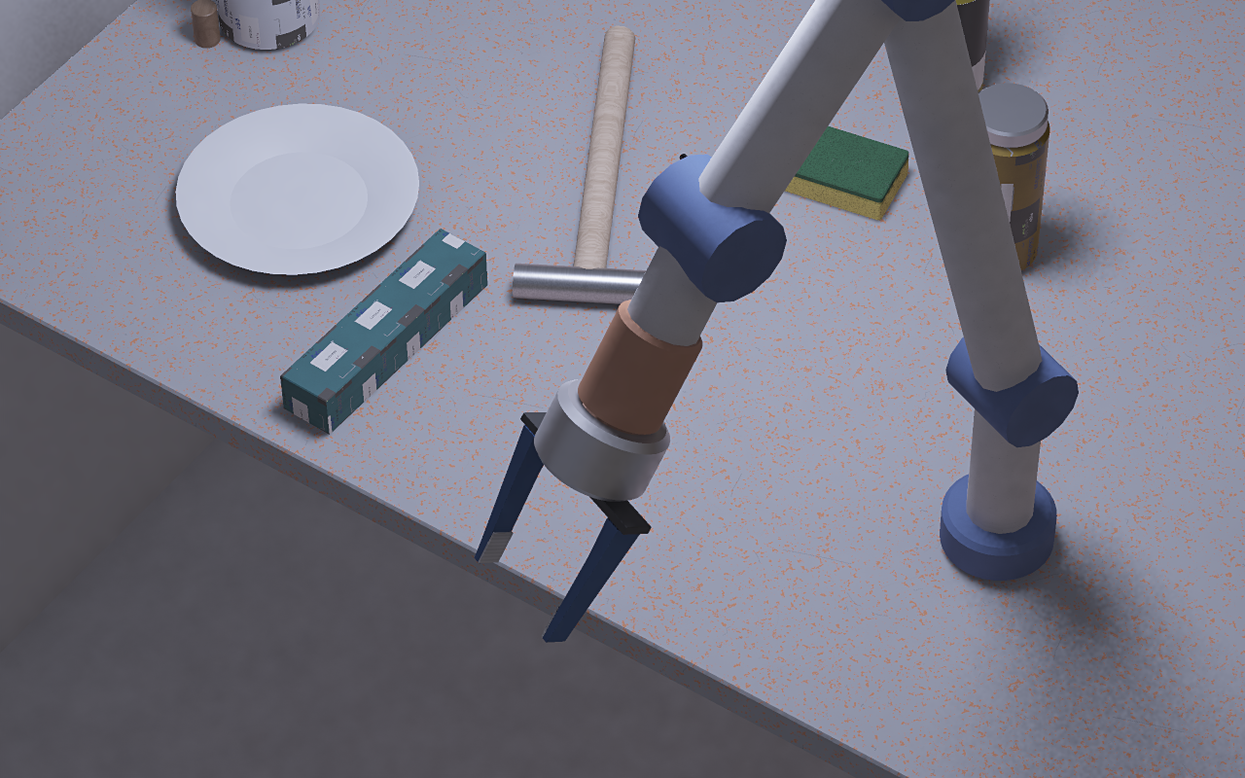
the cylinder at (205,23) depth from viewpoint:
3.00 m.
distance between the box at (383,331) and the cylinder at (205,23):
0.38 m.
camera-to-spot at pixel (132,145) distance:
2.95 m.
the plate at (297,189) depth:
2.91 m.
